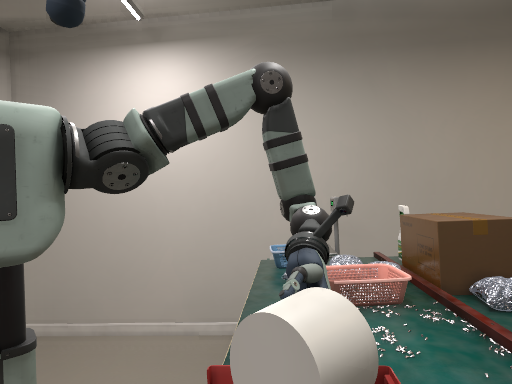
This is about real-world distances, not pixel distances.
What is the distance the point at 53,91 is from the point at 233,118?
9.270 ft

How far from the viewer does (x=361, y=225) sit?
8.073ft

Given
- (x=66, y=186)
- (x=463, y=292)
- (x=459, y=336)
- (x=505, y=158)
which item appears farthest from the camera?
(x=505, y=158)

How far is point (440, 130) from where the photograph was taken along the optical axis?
2.41 m

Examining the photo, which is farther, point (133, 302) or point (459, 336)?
point (133, 302)

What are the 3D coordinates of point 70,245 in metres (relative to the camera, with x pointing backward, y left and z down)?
(-2.672, 1.556, 0.449)

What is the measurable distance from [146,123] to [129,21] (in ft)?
8.65

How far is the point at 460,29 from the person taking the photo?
2.41 m

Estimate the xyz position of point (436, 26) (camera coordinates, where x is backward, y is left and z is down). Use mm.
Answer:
(-2423, -1373, -1259)

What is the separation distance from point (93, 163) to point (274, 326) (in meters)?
0.37

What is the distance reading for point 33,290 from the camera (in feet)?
8.85

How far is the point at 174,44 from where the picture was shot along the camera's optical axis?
2.61 meters

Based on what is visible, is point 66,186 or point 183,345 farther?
point 183,345

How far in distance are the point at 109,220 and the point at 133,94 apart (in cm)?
106.2

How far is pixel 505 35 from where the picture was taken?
237.8cm

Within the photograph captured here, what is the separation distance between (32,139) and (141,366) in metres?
2.13

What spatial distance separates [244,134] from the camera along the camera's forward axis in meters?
2.55

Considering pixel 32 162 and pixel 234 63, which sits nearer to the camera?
pixel 32 162

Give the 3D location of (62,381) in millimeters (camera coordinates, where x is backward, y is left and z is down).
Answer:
(-1978, 1202, 1177)

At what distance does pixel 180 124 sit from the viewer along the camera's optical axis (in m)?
0.53

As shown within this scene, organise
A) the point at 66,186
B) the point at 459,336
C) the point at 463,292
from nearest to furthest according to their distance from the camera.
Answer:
the point at 66,186 < the point at 459,336 < the point at 463,292

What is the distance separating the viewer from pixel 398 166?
8.004 ft

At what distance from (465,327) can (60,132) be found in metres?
0.97
